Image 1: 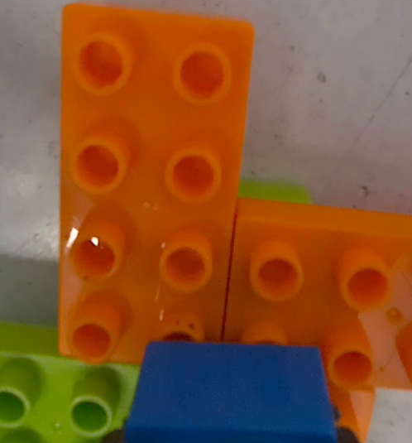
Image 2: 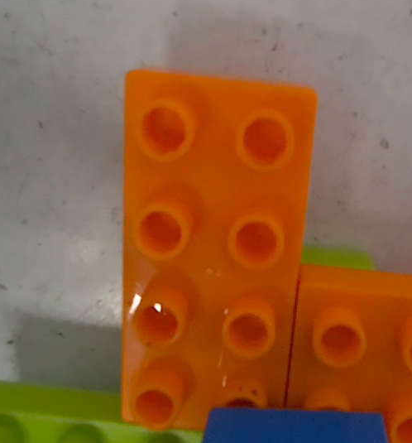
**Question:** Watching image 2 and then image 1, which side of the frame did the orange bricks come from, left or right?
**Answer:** right

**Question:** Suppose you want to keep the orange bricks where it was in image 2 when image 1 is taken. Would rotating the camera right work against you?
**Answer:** yes

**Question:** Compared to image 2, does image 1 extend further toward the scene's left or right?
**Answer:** right

